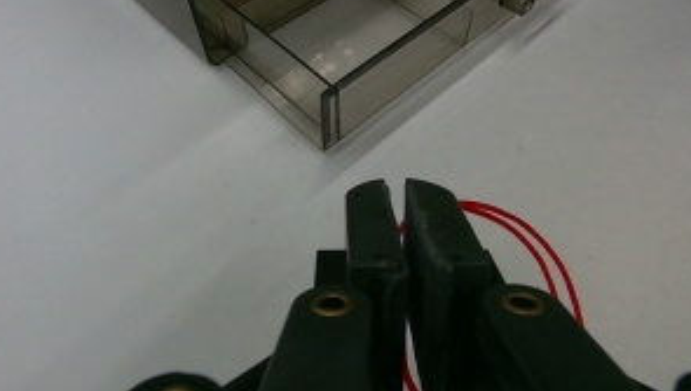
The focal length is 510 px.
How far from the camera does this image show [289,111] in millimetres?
197

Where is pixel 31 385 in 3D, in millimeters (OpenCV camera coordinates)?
(-91, 55, 148)

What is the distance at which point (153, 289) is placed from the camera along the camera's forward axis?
0.163 meters

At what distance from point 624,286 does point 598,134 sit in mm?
62

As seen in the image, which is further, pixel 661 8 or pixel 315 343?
pixel 661 8

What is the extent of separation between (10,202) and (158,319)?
0.076 meters

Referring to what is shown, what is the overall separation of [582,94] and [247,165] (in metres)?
0.135

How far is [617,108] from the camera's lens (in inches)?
7.76

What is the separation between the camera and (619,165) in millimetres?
183

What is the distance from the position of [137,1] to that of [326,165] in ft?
0.433

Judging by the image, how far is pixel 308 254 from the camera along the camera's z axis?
0.167 metres

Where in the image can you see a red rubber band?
(511,247)

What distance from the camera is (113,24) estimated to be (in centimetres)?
23.3

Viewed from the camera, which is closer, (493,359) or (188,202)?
(493,359)

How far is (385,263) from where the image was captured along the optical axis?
7.6 cm

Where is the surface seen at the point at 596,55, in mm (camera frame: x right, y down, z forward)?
(107, -60, 213)

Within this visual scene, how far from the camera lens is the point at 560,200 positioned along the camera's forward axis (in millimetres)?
175

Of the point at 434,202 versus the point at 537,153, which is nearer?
the point at 434,202
